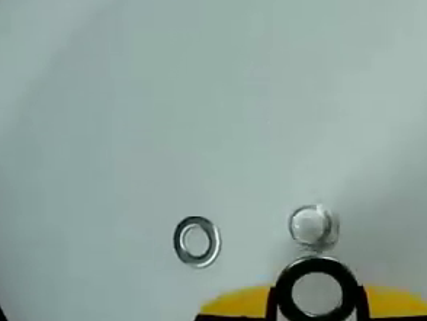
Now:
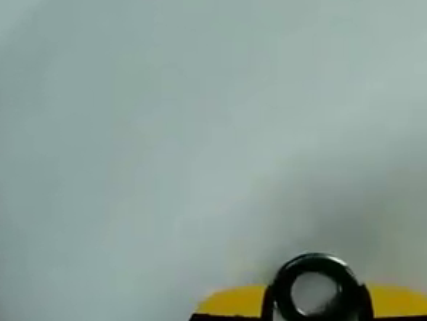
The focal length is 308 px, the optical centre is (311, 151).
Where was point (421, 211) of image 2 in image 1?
[251, 182]
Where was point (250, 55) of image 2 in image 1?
[150, 114]
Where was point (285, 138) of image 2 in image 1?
[171, 156]
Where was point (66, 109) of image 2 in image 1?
[59, 166]
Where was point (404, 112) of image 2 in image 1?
[233, 125]
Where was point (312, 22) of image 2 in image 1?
[180, 86]
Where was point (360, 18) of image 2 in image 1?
[206, 75]
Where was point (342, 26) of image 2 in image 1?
[196, 84]
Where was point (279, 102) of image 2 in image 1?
[166, 137]
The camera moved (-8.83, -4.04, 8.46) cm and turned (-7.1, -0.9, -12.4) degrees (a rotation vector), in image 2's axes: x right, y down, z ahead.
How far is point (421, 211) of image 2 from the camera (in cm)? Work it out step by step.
Same point in image 1: (251, 182)
Lens distortion: too large to triangulate
Depth by eye ≈ 12.9 cm
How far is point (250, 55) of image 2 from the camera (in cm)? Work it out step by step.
Same point in image 1: (150, 114)
Lens distortion: too large to triangulate
Depth by eye ≈ 14.1 cm
